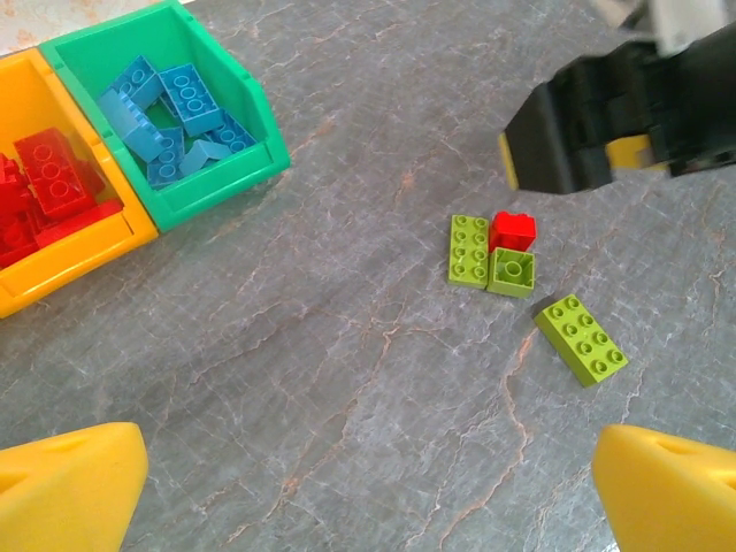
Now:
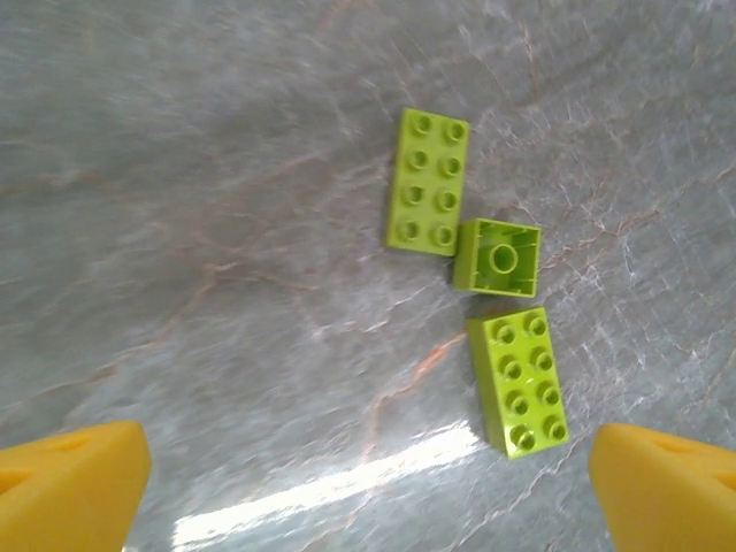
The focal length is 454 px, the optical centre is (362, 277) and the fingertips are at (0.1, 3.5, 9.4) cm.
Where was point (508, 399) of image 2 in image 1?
[578, 347]
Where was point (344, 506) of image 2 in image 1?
[514, 448]
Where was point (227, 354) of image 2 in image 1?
[411, 376]
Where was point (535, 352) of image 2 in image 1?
[580, 317]
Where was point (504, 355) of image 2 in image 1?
[563, 324]
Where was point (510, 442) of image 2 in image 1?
[593, 373]
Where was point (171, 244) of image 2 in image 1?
[362, 328]
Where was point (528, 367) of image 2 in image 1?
[580, 326]
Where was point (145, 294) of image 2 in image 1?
[359, 356]
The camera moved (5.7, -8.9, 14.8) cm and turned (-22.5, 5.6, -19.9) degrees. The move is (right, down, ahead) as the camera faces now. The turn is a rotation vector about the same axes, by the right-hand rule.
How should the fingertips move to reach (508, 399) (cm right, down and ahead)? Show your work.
In image 1: (578, 347)
Lens distortion: small
With the camera's turn undone = (578, 347) rotated by (22.5, -5.6, 19.9) degrees = (520, 230)
Disparity in y = 230 - 399 = -169 px
Pixels from centre = 230 - 277 = -47 px
Depth = (focal length * move down - pixels from centre * move ahead) / disparity = (454 * (-8.9) - (-47) * 14.8) / (-169) = (-4040.6 - (-695.6)) / (-169) = -3345 / (-169) = 19.8 cm
Right of the camera = (x - centre x) * depth / focal length = (508 - 362) * 19.8 / 454 = 6.4 cm
Down from the camera = (y - centre y) * depth / focal length = (399 - 277) * 19.8 / 454 = 5.3 cm
Offset = (right, down, depth) - fingertips = (6.4, 5.3, 19.8) - (0.1, 3.5, 9.4) = (6.3, 1.8, 10.4) cm
Between the fingers? no
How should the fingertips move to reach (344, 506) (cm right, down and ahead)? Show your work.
In image 1: (514, 448)
Lens distortion: small
With the camera's turn undone = (514, 448) rotated by (22.5, -5.6, 19.9) degrees = (426, 293)
Disparity in y = 293 - 506 = -213 px
Pixels from centre = 293 - 277 = 16 px
Depth = (focal length * move down - pixels from centre * move ahead) / disparity = (454 * (-8.9) - 16 * 14.8) / (-213) = (-4040.6 - 236.8) / (-213) = -4277.4 / (-213) = 20.1 cm
Right of the camera ~ -0.8 cm
Down from the camera ~ 10.3 cm
Offset = (right, down, depth) - fingertips = (-0.8, 10.3, 20.1) - (0.1, 3.5, 9.4) = (-0.9, 6.8, 10.7) cm
Between the fingers? no
